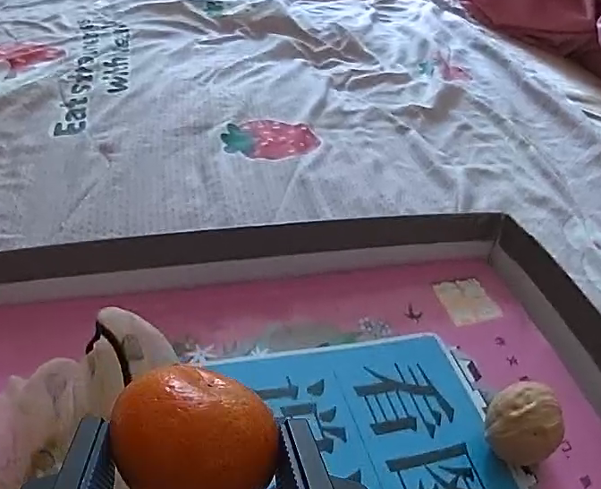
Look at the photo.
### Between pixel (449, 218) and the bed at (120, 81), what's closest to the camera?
pixel (449, 218)

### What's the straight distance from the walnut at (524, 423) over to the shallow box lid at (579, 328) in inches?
3.4 inches

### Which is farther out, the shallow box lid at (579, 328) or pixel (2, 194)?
pixel (2, 194)

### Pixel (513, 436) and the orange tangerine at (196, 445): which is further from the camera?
pixel (513, 436)

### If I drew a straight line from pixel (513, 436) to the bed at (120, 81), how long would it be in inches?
15.6 inches

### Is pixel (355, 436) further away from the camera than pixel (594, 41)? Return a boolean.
false

